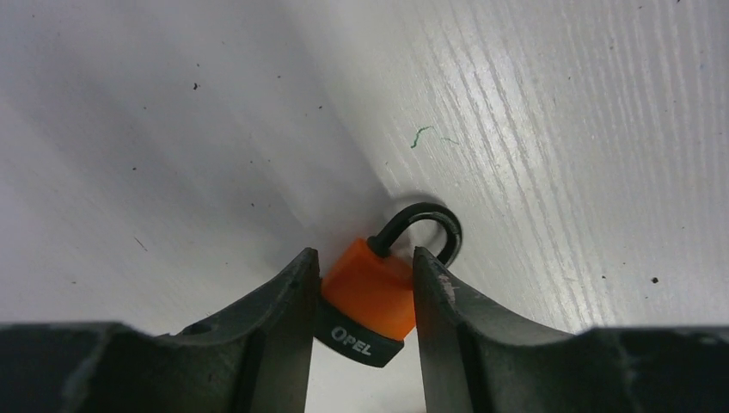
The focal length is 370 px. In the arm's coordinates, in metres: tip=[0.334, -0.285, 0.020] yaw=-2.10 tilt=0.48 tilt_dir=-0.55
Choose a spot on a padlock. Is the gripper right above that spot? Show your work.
Padlock: pixel (365, 311)
Going straight down, the gripper lands at: (365, 254)
Error right in the image ≈ -0.001 m
Error up in the image ≈ -0.019 m
Image right, in the arm's axes = (cos(yaw), sin(yaw)) = (cos(-2.10), sin(-2.10)) = (-0.505, -0.863)
Image up, in the arm's axes = (-sin(yaw), cos(yaw)) = (0.863, -0.505)
Move = error right × image right + error up × image up = -0.001 × (-0.505, -0.863) + (-0.019) × (0.863, -0.505) = (-0.016, 0.010) m
Goal = tip + move = (0.334, -0.285) + (-0.016, 0.010) = (0.318, -0.275) m
Length of the move = √((-0.016)² + 0.010²) = 0.019 m
Lined up (within 0.02 m)? 0.019 < 0.02, so yes
